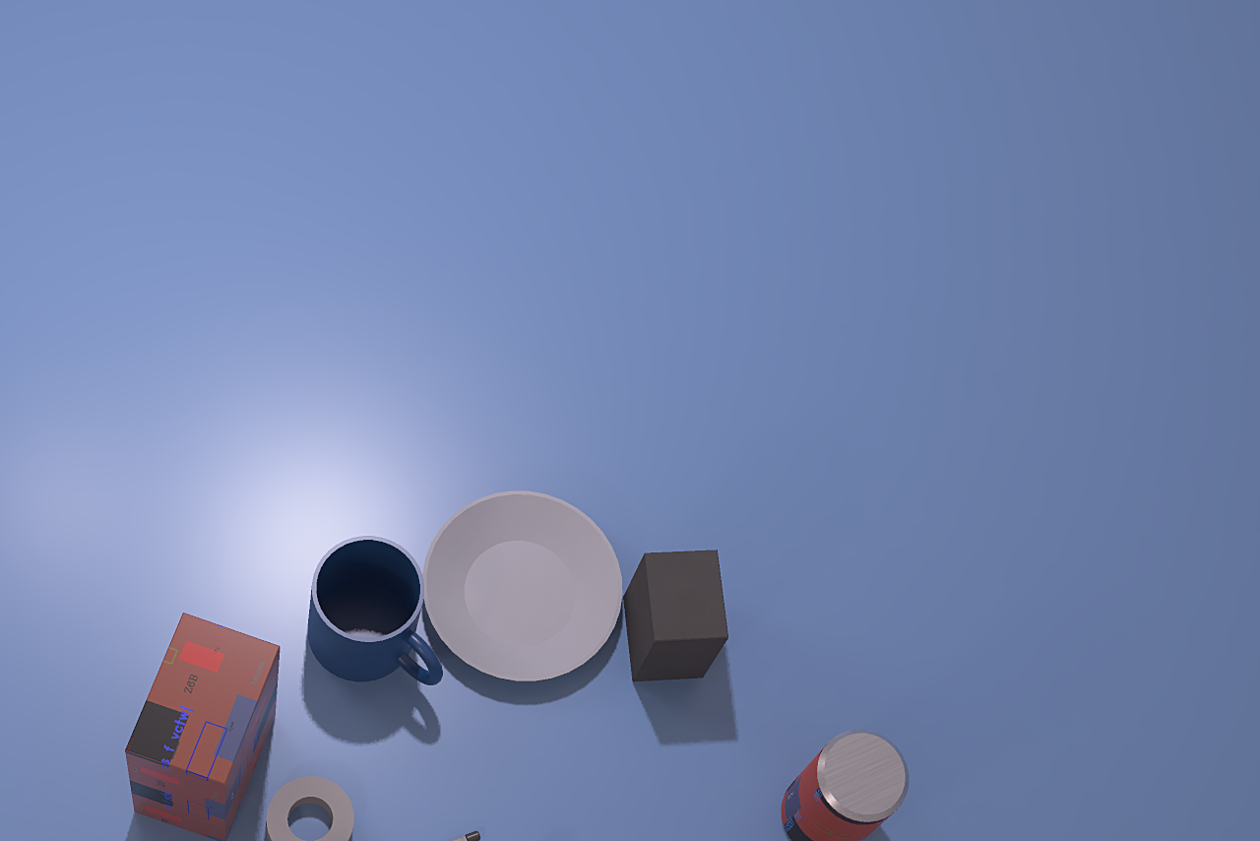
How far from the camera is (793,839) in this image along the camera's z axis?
1.655 m

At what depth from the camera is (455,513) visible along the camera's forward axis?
1.700 m

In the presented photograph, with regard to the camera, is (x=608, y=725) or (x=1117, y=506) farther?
(x=1117, y=506)

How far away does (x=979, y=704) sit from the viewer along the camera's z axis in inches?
68.22

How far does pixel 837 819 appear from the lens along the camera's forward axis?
61.79 inches

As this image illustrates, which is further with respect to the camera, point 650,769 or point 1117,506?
point 1117,506

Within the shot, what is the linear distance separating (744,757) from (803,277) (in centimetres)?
41.3

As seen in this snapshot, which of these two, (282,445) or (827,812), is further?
(282,445)

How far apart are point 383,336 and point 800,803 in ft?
1.616

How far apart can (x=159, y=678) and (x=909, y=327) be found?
2.314 ft

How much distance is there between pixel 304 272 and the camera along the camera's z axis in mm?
1787

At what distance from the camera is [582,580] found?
5.619 ft

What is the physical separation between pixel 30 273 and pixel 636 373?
0.480 metres

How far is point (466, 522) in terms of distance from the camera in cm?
170.4

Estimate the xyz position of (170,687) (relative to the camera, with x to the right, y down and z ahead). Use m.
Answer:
(-0.299, 0.174, 1.468)

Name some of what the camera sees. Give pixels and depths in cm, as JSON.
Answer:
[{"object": "mug", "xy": [369, 607], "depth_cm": 168.0}, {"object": "can", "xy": [846, 789], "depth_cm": 156.0}]

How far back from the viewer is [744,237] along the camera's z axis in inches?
73.43

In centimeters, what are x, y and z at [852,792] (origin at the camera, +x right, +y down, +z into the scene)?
(15.4, 25.7, 156.0)
